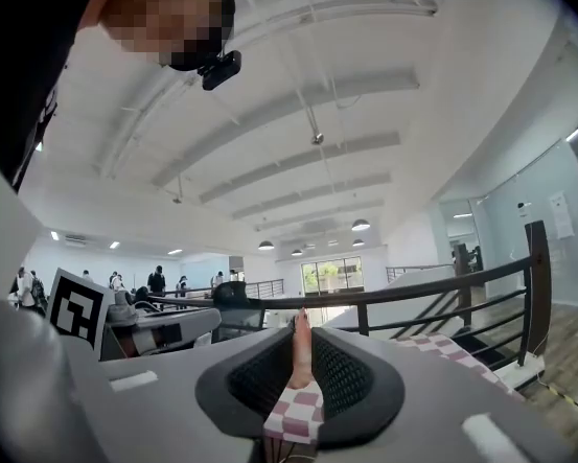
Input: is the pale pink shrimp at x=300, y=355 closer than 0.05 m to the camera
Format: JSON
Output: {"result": false}
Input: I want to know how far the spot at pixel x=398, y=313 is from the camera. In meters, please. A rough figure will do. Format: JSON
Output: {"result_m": 1.8}
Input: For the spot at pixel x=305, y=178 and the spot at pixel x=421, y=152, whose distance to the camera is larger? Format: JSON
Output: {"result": "spot at pixel x=305, y=178"}
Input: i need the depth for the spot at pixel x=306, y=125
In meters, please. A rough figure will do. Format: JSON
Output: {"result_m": 2.6}
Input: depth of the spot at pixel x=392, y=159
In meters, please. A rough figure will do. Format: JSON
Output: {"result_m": 3.3}
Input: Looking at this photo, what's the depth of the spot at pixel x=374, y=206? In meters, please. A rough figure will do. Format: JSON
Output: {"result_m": 4.9}
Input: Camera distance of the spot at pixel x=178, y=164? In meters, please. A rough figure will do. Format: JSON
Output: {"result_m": 2.9}
